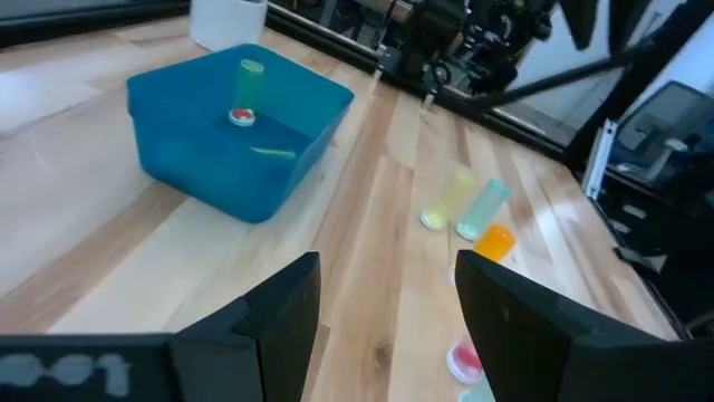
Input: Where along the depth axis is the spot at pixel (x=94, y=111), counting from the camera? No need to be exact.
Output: 12in
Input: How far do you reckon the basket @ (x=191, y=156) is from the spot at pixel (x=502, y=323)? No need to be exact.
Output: 9in
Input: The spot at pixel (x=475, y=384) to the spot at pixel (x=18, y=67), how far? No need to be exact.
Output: 18in
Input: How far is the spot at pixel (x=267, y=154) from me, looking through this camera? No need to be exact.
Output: 9in
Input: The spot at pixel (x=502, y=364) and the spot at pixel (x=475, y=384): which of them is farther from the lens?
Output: the spot at pixel (x=475, y=384)
